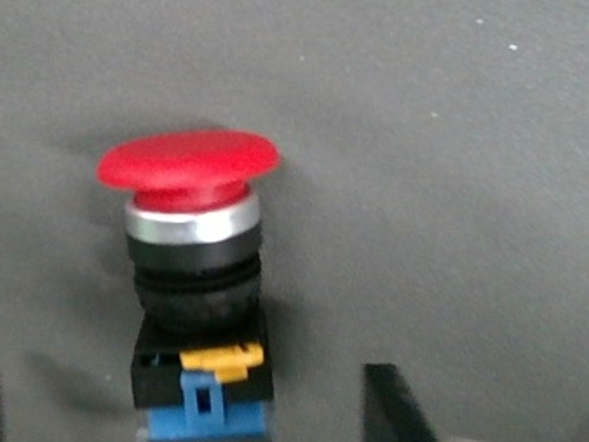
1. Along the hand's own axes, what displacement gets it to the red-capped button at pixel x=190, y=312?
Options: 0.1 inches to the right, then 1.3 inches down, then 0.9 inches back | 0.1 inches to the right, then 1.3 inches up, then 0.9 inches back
0.1 inches to the right, then 1.3 inches up, then 0.9 inches back
